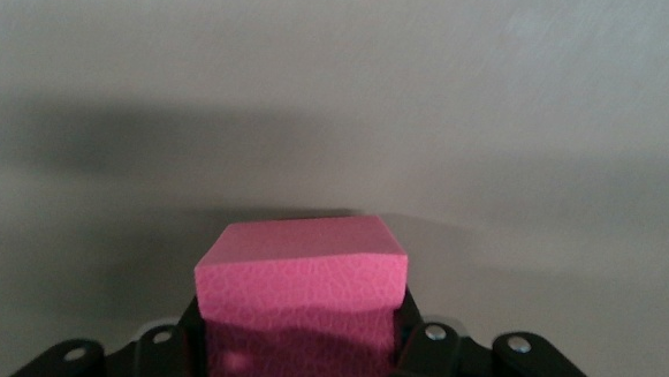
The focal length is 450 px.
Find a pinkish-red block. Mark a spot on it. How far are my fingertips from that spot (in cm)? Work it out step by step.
Where the fingertips would meet: pixel (307, 287), depth ≈ 16.4 cm
Pinkish-red block: pixel (299, 295), depth ≈ 12.2 cm
Forward = object depth − fingertip depth = 12.2 − 16.4 = -4.2 cm
Right of the fingertips ≈ 0.1 cm
Down from the fingertips ≈ -1.3 cm
Distance = √(forward² + right² + down²) = √((-4.2)² + 0.1² + (-1.3)²) = 4.4 cm
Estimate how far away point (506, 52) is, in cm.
19.0
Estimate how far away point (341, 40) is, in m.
0.196
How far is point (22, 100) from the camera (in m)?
0.212
